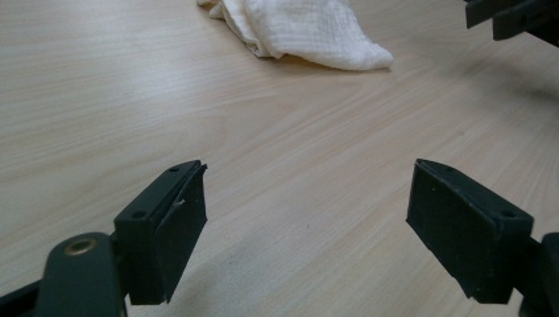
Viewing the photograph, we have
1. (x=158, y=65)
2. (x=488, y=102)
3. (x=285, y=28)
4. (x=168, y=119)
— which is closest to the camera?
(x=168, y=119)

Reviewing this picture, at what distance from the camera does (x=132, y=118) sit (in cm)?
18.0

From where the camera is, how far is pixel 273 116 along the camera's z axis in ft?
0.680

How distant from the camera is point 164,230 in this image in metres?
0.068

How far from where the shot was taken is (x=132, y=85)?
199mm

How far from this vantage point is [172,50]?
0.766ft

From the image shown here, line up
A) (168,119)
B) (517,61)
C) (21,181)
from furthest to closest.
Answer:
(517,61) → (168,119) → (21,181)

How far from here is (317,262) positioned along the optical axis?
0.145 metres

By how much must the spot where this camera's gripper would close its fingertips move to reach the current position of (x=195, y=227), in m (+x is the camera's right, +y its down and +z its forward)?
(-0.036, 0.014, -0.023)

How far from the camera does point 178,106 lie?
195mm

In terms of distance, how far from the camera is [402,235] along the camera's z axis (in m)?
0.165

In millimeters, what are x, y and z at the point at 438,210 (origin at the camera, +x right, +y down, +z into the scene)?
(46, 15, 82)

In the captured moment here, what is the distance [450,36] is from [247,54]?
0.986 feet

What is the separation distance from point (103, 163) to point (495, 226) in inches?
6.80

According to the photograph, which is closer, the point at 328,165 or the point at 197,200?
the point at 197,200

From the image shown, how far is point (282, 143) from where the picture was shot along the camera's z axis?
0.633ft

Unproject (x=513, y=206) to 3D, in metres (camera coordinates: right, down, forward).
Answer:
(0.057, 0.012, 0.069)

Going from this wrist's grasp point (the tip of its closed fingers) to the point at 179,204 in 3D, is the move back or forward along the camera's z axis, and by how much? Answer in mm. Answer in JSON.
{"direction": "back", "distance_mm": 36}

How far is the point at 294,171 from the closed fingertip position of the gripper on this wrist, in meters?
0.066

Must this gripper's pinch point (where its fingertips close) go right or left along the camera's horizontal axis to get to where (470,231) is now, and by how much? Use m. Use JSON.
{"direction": "right", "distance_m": 0.038}

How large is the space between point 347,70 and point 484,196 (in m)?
0.218

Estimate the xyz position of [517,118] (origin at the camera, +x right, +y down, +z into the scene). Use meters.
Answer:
(0.233, -0.040, 0.278)

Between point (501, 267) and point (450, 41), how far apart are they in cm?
39.5

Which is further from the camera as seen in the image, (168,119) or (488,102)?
(488,102)

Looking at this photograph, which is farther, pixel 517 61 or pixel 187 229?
pixel 517 61

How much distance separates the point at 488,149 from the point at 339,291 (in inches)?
7.35

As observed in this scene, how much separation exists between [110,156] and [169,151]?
0.032m
